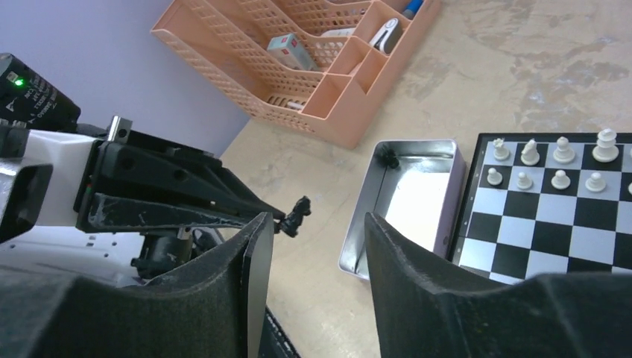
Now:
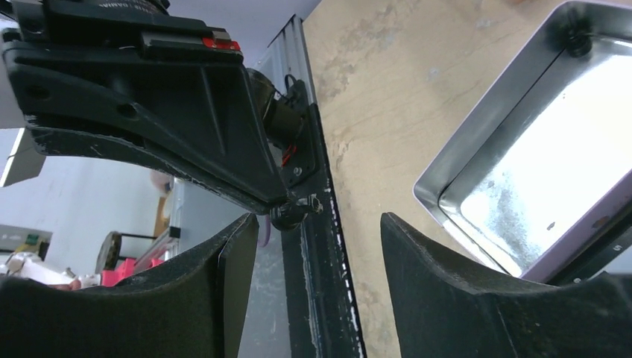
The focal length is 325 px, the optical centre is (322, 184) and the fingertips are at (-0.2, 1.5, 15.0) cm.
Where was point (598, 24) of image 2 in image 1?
[396, 150]
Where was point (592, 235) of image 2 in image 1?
[446, 249]
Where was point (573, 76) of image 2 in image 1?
[398, 178]
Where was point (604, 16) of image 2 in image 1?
[398, 146]
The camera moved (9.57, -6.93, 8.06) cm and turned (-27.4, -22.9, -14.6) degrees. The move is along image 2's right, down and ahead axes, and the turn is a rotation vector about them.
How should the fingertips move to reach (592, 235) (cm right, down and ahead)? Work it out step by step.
Same point in image 1: (446, 249)
Lens distortion: small
With the camera's turn undone = (446, 249) rotated by (27.4, 22.9, 14.6) degrees = (626, 144)
Disparity in y = 144 - 235 = -91 px
Pixels from centre = 144 - 184 = -40 px
Depth = (focal length · move down - pixels from centre · move ahead) / disparity = (325 · (-6.93) - (-40) · 8.06) / (-91) = (-2252.25 - (-322.4)) / (-91) = -1929.85 / (-91) = 21.2 cm
Right of the camera ≈ 18.0 cm
Down from the camera ≈ 3.4 cm
Offset = (right, down, depth) - fingertips = (18.0, 3.4, 21.2) - (-0.2, 1.5, 15.0) = (18.2, 1.9, 6.2) cm
Would the fingertips close on that exact spot? no
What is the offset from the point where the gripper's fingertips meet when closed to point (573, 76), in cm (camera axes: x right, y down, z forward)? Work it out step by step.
Same point in image 1: (398, 178)
Lens distortion: small
With the camera's turn undone = (398, 178) rotated by (27.4, 22.9, 14.6) degrees = (607, 36)
Disparity in y = 36 - 76 = -40 px
Pixels from centre = 36 - 184 = -148 px
Depth = (focal length · move down - pixels from centre · move ahead) / disparity = (325 · (-6.93) - (-148) · 8.06) / (-40) = (-2252.25 - (-1192.88)) / (-40) = -1059.37 / (-40) = 26.5 cm
Right of the camera ≈ 20.8 cm
Down from the camera ≈ -8.9 cm
Offset = (right, down, depth) - fingertips = (20.8, -8.9, 26.5) - (-0.2, 1.5, 15.0) = (21.0, -10.4, 11.5) cm
Would the fingertips close on that exact spot? no
